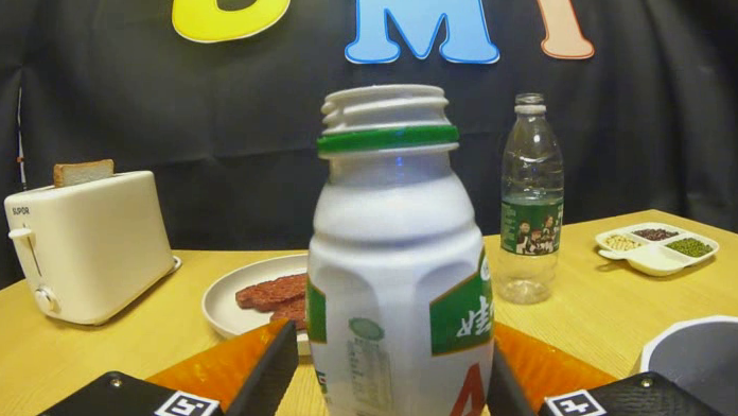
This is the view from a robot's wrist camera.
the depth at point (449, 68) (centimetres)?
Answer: 61.4 cm
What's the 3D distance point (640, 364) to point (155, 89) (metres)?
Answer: 0.757 m
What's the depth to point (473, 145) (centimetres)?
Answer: 64.8 cm
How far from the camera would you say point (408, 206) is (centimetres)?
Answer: 8.2 cm
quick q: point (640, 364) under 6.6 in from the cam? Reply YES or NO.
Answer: YES
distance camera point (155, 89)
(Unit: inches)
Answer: 21.3 in
